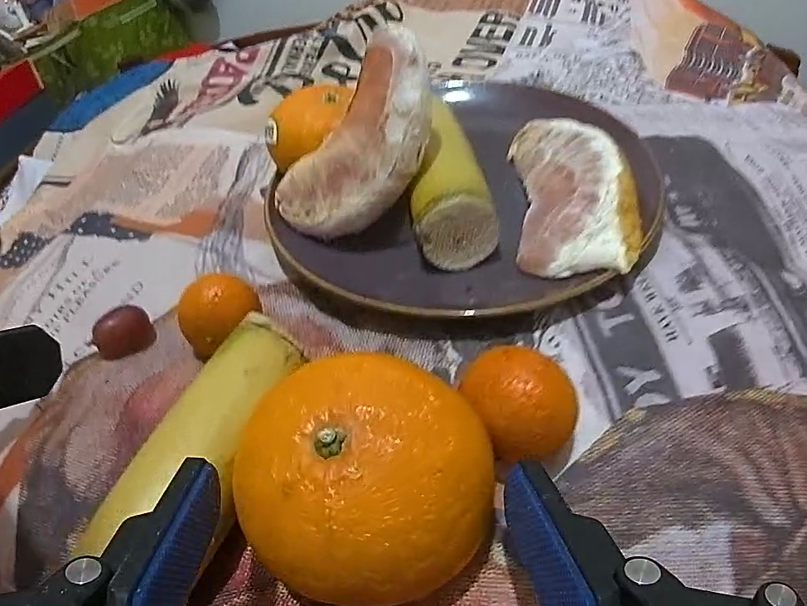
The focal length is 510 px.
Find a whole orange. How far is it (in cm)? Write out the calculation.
Position in the image: (215, 304)
Edges: (183, 335), (243, 281)
Size in the image = √((243 − 183)² + (335 − 281)²) = 81 px
Physical size ≈ 3.1 cm
Distance from the camera = focal length × physical size / size in the image = 510 × 3.1 / 81 = 19.5 cm
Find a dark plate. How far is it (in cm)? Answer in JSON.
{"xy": [375, 267], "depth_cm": 21.7}
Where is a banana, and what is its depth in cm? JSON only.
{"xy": [454, 218], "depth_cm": 19.5}
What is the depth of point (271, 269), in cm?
23.0
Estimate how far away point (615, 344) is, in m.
0.17
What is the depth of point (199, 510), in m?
0.10
